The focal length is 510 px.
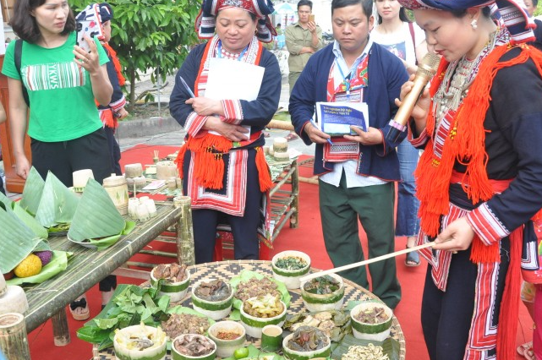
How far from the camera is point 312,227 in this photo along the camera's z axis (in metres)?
4.54

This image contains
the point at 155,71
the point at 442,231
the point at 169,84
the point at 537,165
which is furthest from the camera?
the point at 169,84

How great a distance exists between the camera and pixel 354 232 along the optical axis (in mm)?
2879

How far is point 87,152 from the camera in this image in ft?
9.30

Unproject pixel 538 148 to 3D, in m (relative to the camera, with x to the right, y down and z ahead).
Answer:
(0.77, -0.09, 1.44)

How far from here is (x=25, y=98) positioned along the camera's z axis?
2.85 metres

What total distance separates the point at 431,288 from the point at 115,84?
8.17 ft

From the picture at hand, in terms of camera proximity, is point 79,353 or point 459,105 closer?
point 459,105

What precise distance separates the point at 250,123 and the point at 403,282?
1571mm

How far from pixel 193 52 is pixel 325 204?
3.66ft

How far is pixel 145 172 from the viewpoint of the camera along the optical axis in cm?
409

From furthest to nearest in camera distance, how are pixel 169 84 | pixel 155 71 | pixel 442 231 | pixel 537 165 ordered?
pixel 169 84
pixel 155 71
pixel 442 231
pixel 537 165

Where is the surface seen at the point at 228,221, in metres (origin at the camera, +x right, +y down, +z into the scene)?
(-0.25, 0.25, 3.02)

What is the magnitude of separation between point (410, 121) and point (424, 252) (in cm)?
52

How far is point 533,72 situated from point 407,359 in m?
1.67

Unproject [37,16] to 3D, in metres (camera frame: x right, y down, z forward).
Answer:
(-1.18, -0.83, 2.64)

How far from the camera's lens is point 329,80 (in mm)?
2713

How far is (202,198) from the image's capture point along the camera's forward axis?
2842mm

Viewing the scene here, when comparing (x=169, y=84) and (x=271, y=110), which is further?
(x=169, y=84)

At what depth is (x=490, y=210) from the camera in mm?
1534

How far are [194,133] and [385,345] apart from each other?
60.0 inches

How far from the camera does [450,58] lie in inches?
64.9

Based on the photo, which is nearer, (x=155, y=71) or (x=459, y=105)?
(x=459, y=105)
